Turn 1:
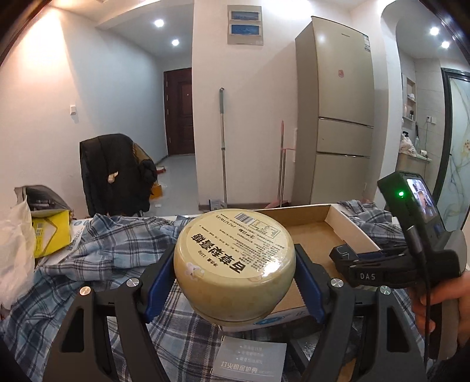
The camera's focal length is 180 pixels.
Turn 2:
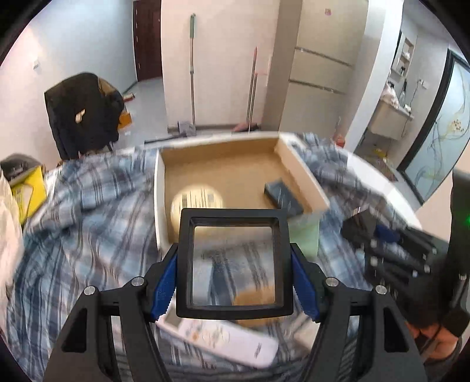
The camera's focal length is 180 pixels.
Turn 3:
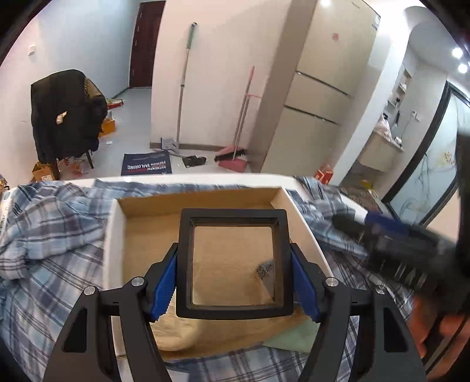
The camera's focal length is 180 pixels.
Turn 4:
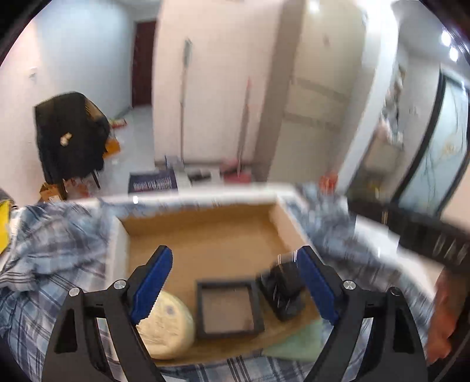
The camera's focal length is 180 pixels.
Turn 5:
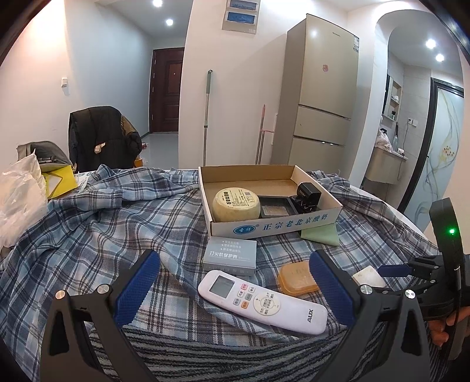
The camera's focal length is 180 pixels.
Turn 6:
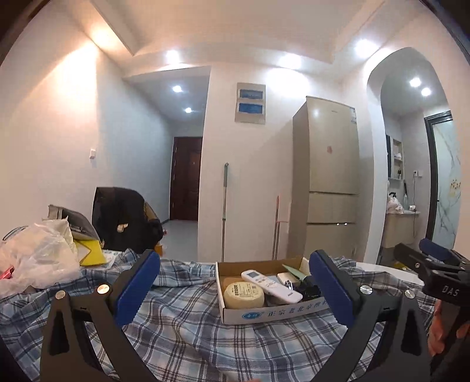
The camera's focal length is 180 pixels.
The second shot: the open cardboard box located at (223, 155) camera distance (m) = 0.3
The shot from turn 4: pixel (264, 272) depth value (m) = 0.2
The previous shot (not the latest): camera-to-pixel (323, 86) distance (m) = 1.0
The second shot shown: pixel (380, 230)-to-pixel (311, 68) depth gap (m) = 0.7
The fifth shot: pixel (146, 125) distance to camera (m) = 3.7
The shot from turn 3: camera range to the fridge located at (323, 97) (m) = 1.0
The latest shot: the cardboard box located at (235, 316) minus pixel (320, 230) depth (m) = -1.1
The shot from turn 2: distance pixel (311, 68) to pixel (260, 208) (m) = 1.2
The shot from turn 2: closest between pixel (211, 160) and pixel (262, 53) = pixel (211, 160)
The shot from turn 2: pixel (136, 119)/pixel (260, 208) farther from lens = pixel (136, 119)
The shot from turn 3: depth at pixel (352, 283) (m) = 0.2
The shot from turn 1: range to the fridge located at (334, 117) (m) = 1.0
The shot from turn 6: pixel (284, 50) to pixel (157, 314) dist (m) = 2.3
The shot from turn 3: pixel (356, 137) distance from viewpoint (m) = 1.3
